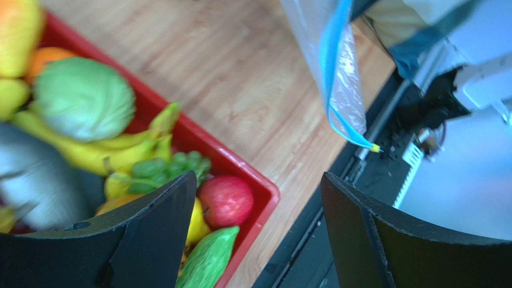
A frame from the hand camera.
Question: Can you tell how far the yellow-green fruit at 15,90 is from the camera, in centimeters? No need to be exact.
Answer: About 29 centimeters.

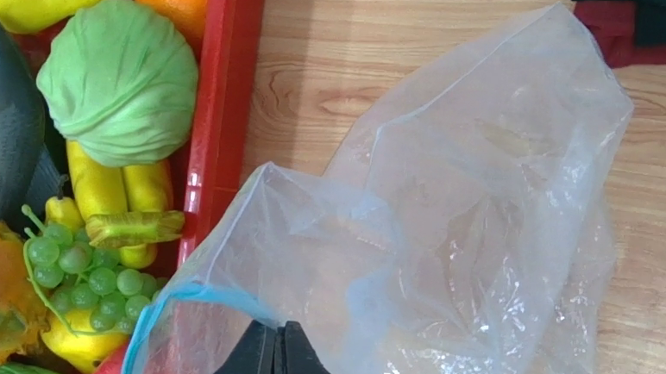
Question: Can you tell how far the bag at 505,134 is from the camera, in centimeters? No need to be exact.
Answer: About 27 centimeters.

